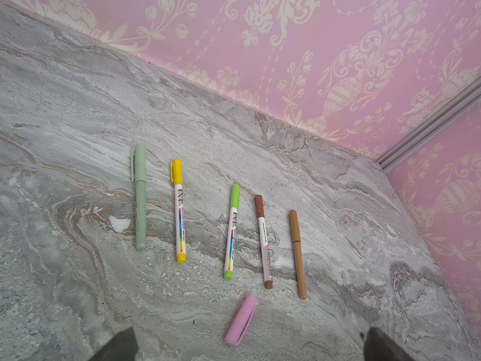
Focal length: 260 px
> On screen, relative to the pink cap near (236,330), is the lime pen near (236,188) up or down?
up
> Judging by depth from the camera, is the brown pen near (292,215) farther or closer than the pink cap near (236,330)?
farther
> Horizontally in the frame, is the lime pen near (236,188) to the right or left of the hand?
left
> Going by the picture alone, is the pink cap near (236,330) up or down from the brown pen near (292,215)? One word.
down
